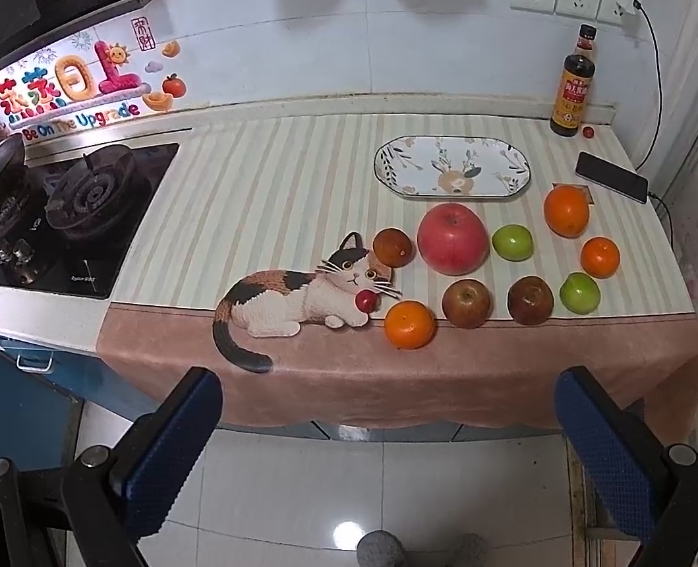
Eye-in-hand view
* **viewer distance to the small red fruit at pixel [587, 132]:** 0.704 meters
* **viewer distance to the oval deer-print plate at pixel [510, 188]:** 0.640 meters
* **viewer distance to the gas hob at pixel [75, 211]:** 0.727 meters
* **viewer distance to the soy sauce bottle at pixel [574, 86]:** 0.615 meters
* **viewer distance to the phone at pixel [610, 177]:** 0.639 meters
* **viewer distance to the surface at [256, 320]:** 0.577 meters
